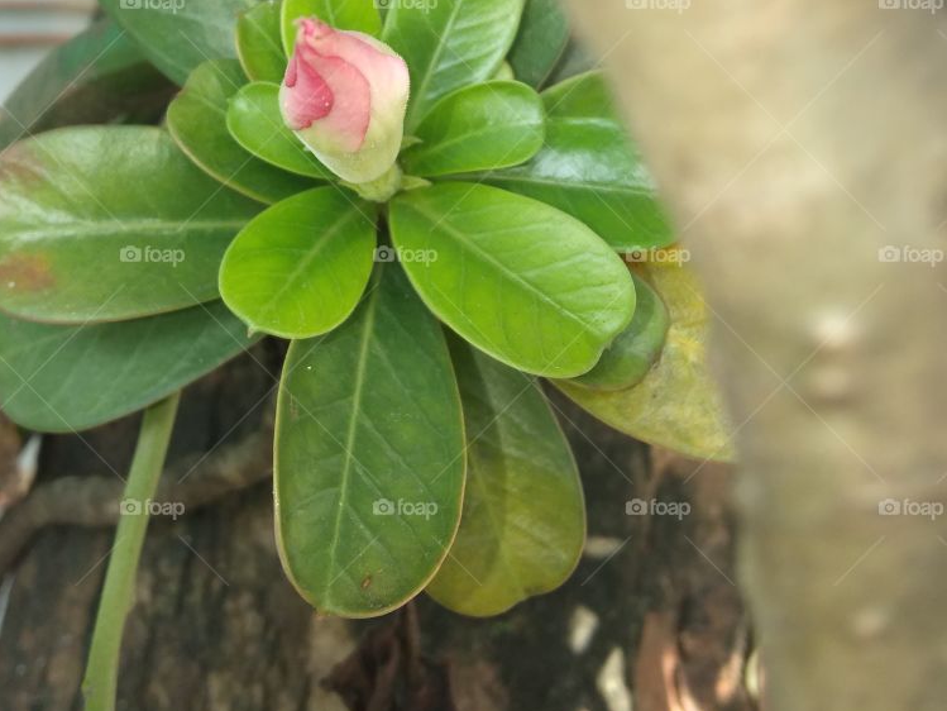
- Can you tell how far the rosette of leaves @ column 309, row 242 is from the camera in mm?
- 353 millimeters or so.
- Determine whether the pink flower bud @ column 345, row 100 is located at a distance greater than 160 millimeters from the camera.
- yes
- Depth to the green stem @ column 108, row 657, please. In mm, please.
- The green stem @ column 108, row 657 sits about 353 millimeters away.
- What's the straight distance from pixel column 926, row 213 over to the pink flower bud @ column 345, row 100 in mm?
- Roughly 170 millimeters in a straight line.
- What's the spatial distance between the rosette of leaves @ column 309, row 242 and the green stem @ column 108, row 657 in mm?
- Just about 91 millimeters.
